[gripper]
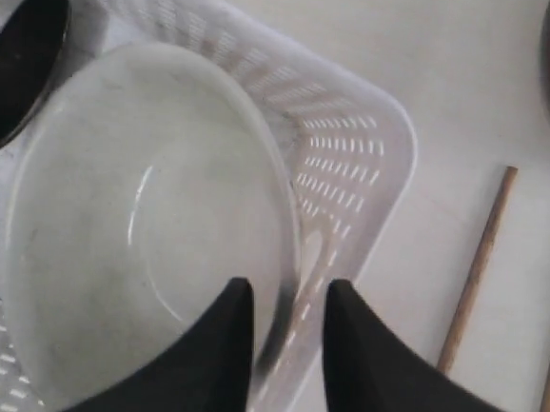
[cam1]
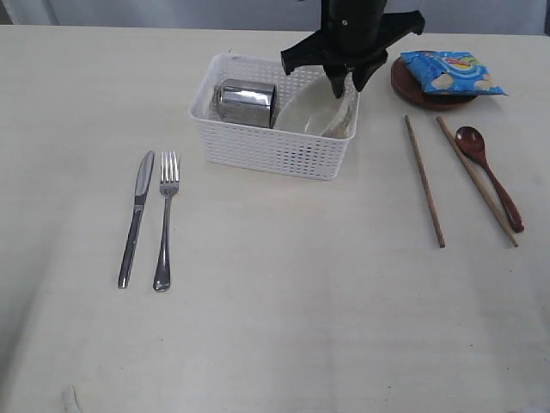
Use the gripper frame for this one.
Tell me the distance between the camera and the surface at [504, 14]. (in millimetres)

221 millimeters

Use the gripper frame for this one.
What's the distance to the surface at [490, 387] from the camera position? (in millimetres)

259 millimeters

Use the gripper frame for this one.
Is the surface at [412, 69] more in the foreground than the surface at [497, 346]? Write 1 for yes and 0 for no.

1

